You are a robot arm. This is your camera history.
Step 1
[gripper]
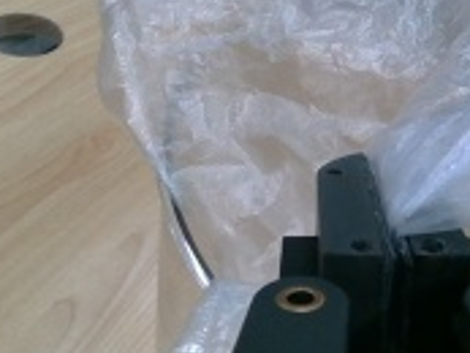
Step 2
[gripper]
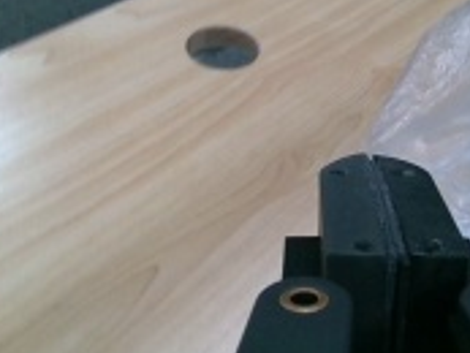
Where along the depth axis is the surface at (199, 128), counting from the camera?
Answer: 35.0 cm
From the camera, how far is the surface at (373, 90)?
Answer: 38.2 cm
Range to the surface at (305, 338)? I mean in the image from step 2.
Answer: 6.5 cm
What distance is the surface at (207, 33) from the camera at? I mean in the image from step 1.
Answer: 17.8 cm
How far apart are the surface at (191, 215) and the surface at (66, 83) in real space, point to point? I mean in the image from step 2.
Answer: 12.8 cm
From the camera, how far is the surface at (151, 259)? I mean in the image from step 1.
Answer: 30.8 cm
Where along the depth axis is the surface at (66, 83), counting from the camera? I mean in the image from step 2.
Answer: 37.2 cm
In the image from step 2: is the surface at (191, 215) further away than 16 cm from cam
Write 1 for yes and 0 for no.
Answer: 1
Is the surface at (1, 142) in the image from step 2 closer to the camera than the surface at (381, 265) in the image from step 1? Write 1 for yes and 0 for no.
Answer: 0
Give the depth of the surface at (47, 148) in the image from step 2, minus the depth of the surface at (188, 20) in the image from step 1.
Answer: 15.4 cm
